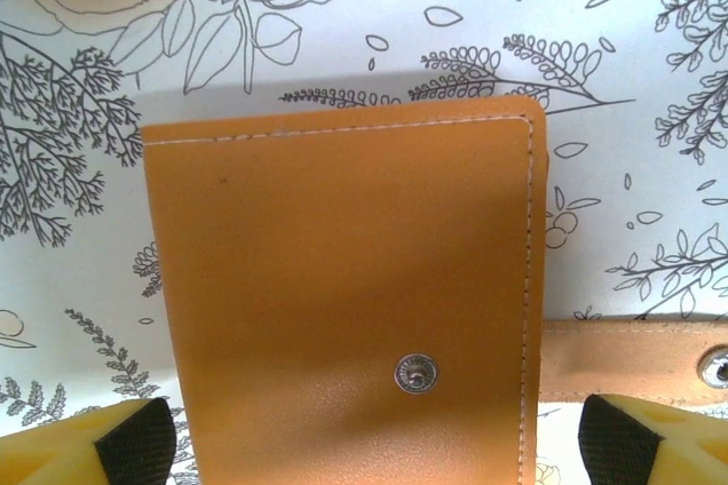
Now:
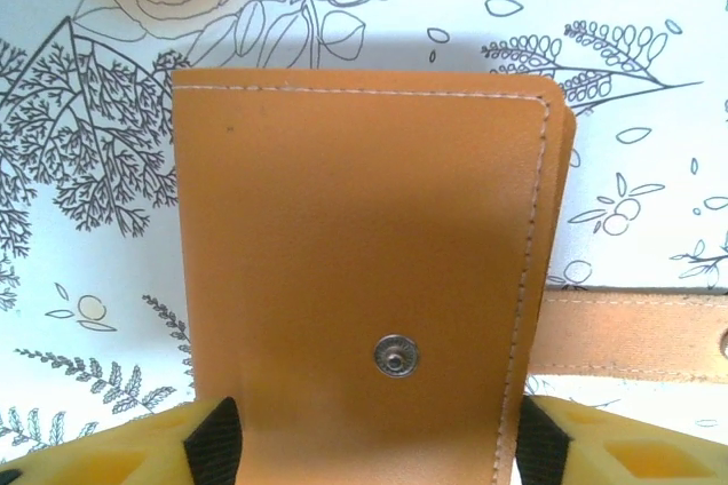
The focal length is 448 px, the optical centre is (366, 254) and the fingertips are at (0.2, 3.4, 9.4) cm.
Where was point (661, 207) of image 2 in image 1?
[596, 221]
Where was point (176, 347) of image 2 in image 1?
[104, 363]
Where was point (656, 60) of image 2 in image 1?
[591, 76]
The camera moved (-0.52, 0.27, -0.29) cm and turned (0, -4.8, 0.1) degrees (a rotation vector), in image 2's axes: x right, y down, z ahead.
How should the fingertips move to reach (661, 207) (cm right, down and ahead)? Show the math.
In image 1: (596, 221)
Lens distortion: small, but the shift is too small to rely on once the turn is undone
Estimated depth ≈ 9.4 cm
Right of the camera = (x - centre x) * depth / focal length = (661 - 366) * 9.4 / 448 = 6.2 cm
Down from the camera = (y - centre y) * depth / focal length = (207 - 254) * 9.4 / 448 = -1.0 cm
Offset = (right, down, depth) - fingertips = (6.2, -1.0, 9.4) - (0.2, 3.4, 9.4) = (6.0, -4.4, 0.0) cm
If I closed now, would that point be between the fingertips? no
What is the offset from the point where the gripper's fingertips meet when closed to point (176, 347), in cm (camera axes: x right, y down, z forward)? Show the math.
In image 1: (104, 363)
Lens distortion: small
Corrected for the turn = (104, 363) rotated by (0, 4.8, -0.1) degrees = (152, 359)
Parallax in x = 152 - 176 = -24 px
Pixels from centre = 152 - 366 = -214 px
Depth = (focal length * move right - pixels from centre * move ahead) / parallax = (448 * (-0.52) - (-214) * (-0.29)) / (-24) = (-232.96 - 62.06) / (-24) = -295.02 / (-24) = 12.3 cm
Right of the camera = (x - centre x) * depth / focal length = (176 - 366) * 12.3 / 448 = -5.2 cm
Down from the camera = (y - centre y) * depth / focal length = (347 - 254) * 12.3 / 448 = 2.6 cm
Offset = (right, down, depth) - fingertips = (-5.2, 2.6, 12.3) - (0.2, 3.4, 9.4) = (-5.4, -0.8, 2.9) cm
If I closed now, would that point be between the fingertips? no
